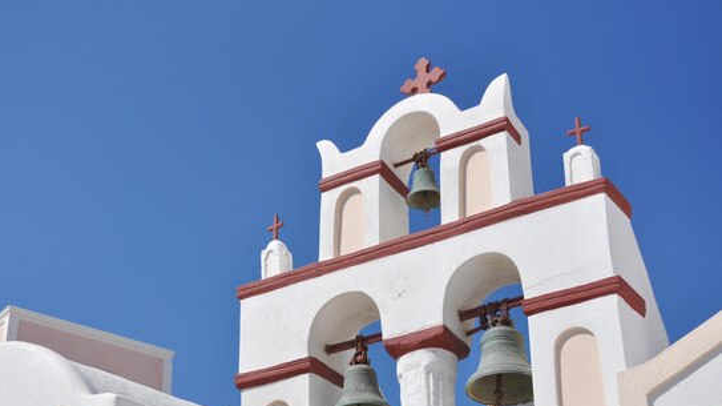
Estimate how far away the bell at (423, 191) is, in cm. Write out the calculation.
Endpoints: (427, 165), (427, 212)
Physical size ≈ 29.1 cm
Size in pixels = 212 - 165 = 47 px
Focal length ≈ 1260 px
Distance = focal length · physical size / size in pixels = 1260 · 29.1 / 47 = 780.1 cm
